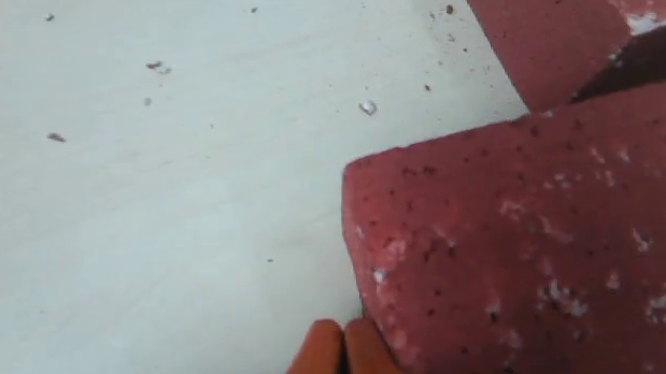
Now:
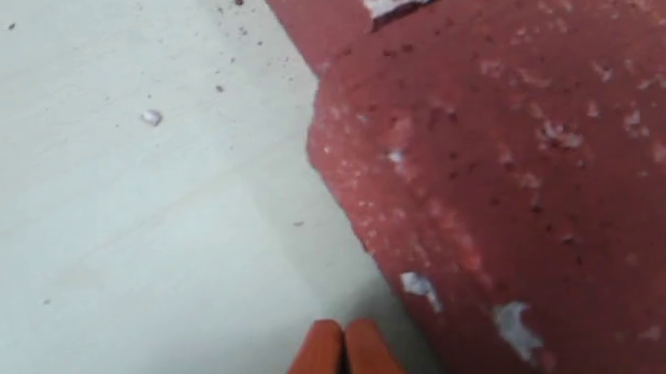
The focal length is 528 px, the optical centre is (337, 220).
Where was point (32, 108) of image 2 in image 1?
[267, 86]
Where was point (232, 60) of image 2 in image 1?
[440, 63]
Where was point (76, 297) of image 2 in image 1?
[298, 258]
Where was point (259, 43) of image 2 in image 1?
[465, 50]
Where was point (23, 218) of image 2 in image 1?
[256, 183]
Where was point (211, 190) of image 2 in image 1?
hidden
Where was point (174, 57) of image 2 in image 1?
[390, 55]
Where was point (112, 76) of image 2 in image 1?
[335, 66]
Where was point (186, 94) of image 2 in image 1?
[398, 89]
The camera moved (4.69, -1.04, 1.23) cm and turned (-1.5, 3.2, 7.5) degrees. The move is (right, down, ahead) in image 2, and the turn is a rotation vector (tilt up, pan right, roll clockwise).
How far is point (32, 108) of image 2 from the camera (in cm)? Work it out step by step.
In image 1: (267, 86)
Lens distortion: small
Corrected for the turn = (267, 86) rotated by (1.5, -3.2, -7.5) degrees = (218, 82)
Disparity in x = 218 - 32 = 186 px
Pixels from centre = 218 - 337 = -119 px
Depth = (focal length * move right - pixels from centre * move ahead) / disparity = (528 * 4.69 - (-119) * 1.23) / 186 = (2476.32 - (-146.37)) / 186 = 2622.69 / 186 = 14.1 cm
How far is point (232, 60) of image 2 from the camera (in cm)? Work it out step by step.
In image 1: (440, 63)
Lens distortion: small
Corrected for the turn = (440, 63) rotated by (1.5, -3.2, -7.5) degrees = (388, 39)
Disparity in x = 388 - 232 = 156 px
Pixels from centre = 388 - 337 = 51 px
Depth = (focal length * move right - pixels from centre * move ahead) / disparity = (528 * 4.69 - 51 * 1.23) / 156 = (2476.32 - 62.73) / 156 = 2413.59 / 156 = 15.5 cm
